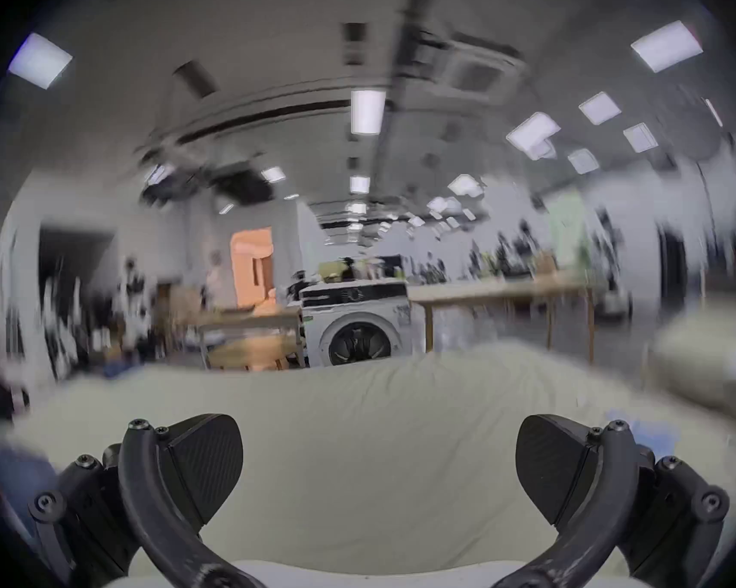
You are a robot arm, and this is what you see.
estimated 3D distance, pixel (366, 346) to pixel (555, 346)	2.2 m
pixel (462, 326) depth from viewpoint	3.6 m
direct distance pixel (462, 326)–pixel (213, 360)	3.4 m
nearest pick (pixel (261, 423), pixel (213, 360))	pixel (261, 423)
